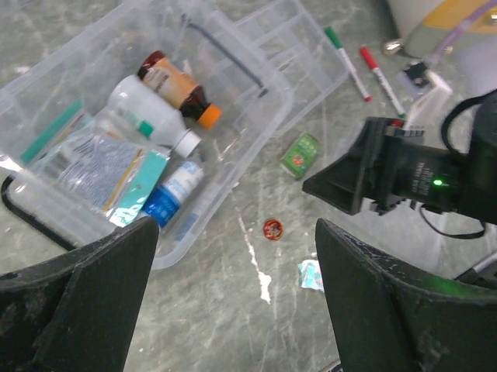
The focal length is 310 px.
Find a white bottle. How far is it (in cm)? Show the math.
Position in the image: (159, 122)
Endpoints: (116, 86), (193, 149)
Apparent span = √((193 − 116)² + (149 − 86)²) = 99 px
Physical span ≈ 10.0 cm
Distance from the camera = focal length × physical span ÷ apparent span = 310 × 10.0 ÷ 99 = 31.3 cm
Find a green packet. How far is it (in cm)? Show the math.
Position in the image: (300, 155)
Endpoints: (290, 147), (312, 163)
Apparent span = √((312 − 290)² + (163 − 147)²) = 27 px
Physical span ≈ 3.6 cm
Distance from the camera = focal length × physical span ÷ apparent span = 310 × 3.6 ÷ 27 = 41.3 cm
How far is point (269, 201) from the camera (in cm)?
39.8
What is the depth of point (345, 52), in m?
0.518
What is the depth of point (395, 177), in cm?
29.8
